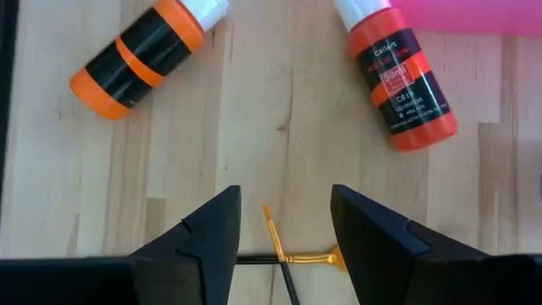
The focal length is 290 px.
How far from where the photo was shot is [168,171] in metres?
0.181

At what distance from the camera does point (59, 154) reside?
183 millimetres

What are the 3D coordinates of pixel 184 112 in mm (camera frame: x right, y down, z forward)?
(-56, -25, 183)

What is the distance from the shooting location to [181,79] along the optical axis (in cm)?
18.3

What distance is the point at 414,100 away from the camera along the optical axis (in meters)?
0.150

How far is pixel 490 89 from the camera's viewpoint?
0.181 m

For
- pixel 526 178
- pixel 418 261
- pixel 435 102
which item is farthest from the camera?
pixel 526 178

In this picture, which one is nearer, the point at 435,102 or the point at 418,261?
the point at 418,261

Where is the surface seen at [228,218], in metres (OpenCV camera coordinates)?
(-0.012, 0.019, 0.081)

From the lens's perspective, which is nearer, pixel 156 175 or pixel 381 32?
pixel 381 32

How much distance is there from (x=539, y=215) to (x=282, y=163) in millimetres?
161

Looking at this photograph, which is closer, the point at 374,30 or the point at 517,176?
the point at 374,30

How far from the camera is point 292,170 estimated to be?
0.180 m

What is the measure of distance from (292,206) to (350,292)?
0.209 feet

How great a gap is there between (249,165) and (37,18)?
17.4 cm

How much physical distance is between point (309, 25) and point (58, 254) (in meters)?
0.219

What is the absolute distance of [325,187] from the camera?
0.590 feet

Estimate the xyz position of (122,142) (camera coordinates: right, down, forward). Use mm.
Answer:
(-96, -6, 182)

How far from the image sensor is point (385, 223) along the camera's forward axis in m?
0.073

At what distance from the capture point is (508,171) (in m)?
0.179

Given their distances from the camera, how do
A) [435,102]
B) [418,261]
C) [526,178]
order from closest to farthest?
[418,261], [435,102], [526,178]

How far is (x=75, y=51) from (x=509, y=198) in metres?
0.294

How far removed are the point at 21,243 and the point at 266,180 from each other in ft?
0.541
